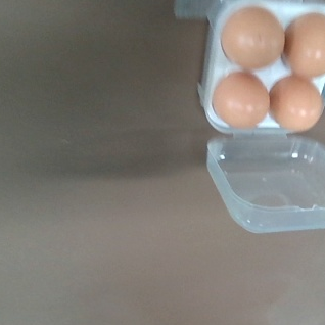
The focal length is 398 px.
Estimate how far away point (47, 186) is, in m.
0.352
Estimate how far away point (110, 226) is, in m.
0.399
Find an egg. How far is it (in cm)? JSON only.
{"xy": [252, 38], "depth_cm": 26.4}
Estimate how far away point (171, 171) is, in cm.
37.6
